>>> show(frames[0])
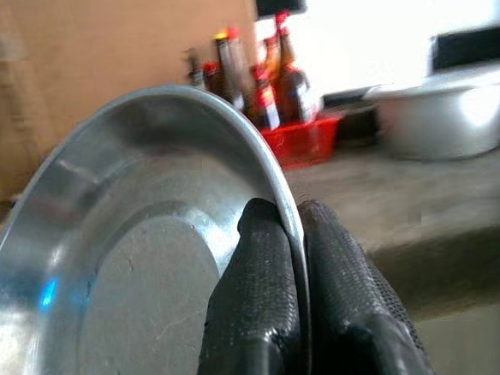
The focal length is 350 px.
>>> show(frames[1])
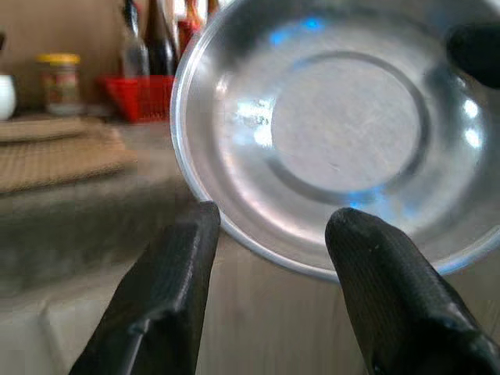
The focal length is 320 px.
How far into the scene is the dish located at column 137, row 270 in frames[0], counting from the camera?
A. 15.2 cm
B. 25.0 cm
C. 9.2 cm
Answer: A.
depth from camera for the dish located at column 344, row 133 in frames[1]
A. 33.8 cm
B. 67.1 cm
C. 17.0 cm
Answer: C.
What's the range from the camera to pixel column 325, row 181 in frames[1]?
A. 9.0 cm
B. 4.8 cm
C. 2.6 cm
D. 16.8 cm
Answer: D.
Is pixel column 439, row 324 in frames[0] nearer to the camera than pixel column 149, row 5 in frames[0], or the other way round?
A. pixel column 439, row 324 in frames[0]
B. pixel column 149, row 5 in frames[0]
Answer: A.
